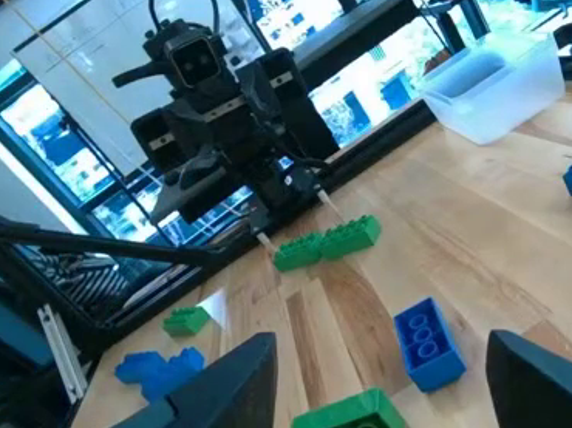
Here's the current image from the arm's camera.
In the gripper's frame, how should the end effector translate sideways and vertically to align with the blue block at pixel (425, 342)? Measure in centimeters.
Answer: It's 4.4 cm right and 10.5 cm down.
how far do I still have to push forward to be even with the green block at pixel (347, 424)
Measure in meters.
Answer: About 0.149 m, forward only.
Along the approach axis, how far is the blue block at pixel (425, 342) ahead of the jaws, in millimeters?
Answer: Around 190 mm forward.
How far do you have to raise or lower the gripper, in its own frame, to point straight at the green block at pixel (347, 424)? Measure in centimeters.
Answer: The gripper should go 13.7 cm down.
